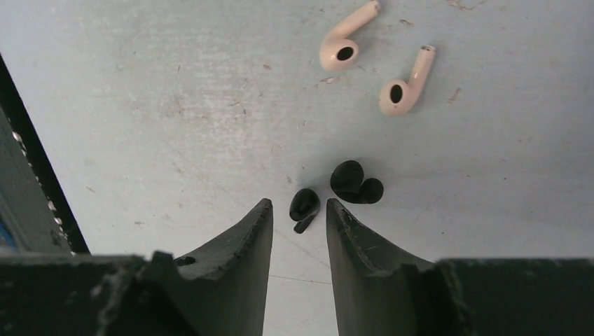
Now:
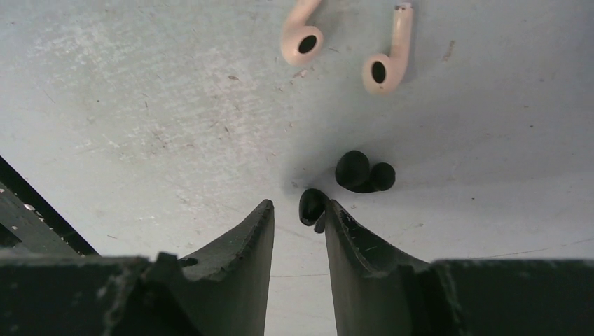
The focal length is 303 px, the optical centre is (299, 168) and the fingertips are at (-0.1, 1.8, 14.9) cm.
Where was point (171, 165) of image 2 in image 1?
[179, 131]
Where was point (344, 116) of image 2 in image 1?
[353, 128]
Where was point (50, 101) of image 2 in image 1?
[87, 40]
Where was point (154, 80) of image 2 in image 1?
[195, 48]
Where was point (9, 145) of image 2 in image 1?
[26, 70]
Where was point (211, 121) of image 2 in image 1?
[233, 100]
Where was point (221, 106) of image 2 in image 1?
[247, 89]
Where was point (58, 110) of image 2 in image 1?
[91, 50]
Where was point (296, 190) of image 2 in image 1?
[289, 186]
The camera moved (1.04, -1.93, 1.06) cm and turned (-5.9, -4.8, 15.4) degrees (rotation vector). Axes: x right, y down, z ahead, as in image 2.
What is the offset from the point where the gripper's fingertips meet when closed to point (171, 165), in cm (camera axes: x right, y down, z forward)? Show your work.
In image 1: (179, 131)
Lens distortion: small
Without the rotation = (179, 131) rotated by (5.9, 4.8, -15.4) degrees = (196, 130)
Shift in y = 130 - 165 = -35 px
Pixels from centre = 130 - 168 = -38 px
Depth = (focal length * move down - pixels from centre * move ahead) / shift = (303 * (-1.93) - (-38) * 1.06) / (-35) = (-584.79 - (-40.28)) / (-35) = -544.51 / (-35) = 15.6 cm
Right of the camera = (x - centre x) * depth / focal length = (171 - 299) * 15.6 / 303 = -6.6 cm
Down from the camera = (y - centre y) * depth / focal length = (165 - 168) * 15.6 / 303 = -0.2 cm
From the fingertips = (right, down, depth) - fingertips = (-6.6, -0.2, 15.6) - (-0.1, 1.8, 14.9) = (-6.5, -2.0, 0.7) cm
Between the fingers? no
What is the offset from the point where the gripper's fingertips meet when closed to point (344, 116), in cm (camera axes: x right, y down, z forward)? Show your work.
In image 1: (353, 128)
Lens distortion: small
Without the rotation = (353, 128) rotated by (5.9, 4.8, -15.4) degrees = (363, 78)
Shift in y = 78 - 116 = -38 px
Pixels from centre = 78 - 168 = -90 px
Depth = (focal length * move down - pixels from centre * move ahead) / shift = (303 * (-1.93) - (-90) * 1.06) / (-38) = (-584.79 - (-95.4)) / (-38) = -489.39 / (-38) = 12.9 cm
Right of the camera = (x - centre x) * depth / focal length = (344 - 299) * 12.9 / 303 = 1.9 cm
Down from the camera = (y - centre y) * depth / focal length = (116 - 168) * 12.9 / 303 = -2.2 cm
From the fingertips = (right, down, depth) - fingertips = (1.9, -2.2, 12.9) - (-0.1, 1.8, 14.9) = (2.0, -4.0, -2.0) cm
Between the fingers? no
